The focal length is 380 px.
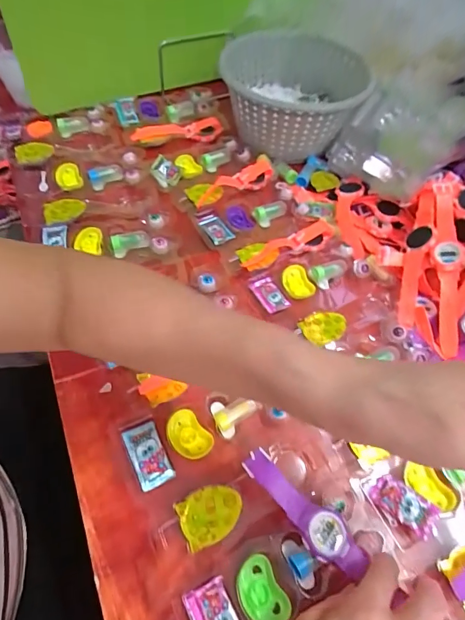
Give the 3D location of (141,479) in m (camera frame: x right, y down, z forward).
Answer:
(-0.078, 0.146, 0.328)

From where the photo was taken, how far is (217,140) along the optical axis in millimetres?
633

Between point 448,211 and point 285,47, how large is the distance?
41.8cm

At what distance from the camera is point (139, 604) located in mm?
293

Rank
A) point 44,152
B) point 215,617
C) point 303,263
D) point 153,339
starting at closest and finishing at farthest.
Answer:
point 153,339
point 215,617
point 303,263
point 44,152

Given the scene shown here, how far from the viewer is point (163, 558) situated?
30.8 cm

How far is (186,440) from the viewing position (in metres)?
0.351

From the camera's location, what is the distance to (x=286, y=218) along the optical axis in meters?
0.550

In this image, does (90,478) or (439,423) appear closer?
(439,423)

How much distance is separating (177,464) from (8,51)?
0.676 metres

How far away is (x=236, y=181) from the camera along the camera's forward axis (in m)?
0.551

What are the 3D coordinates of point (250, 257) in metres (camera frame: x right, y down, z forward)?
(0.023, -0.066, 0.480)

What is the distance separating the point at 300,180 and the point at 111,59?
31.0 cm

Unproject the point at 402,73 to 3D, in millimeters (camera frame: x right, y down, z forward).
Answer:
(255, -353, 570)

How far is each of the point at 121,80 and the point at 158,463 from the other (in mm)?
562

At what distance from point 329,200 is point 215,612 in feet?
1.659

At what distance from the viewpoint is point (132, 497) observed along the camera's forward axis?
1.074ft

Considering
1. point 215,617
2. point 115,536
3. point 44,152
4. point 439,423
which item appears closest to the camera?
point 439,423

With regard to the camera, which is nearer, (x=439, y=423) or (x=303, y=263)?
(x=439, y=423)

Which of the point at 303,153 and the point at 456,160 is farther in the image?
the point at 303,153

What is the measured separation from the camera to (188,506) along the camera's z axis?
319 mm

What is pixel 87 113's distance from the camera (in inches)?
24.34

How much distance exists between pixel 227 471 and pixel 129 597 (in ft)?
0.389
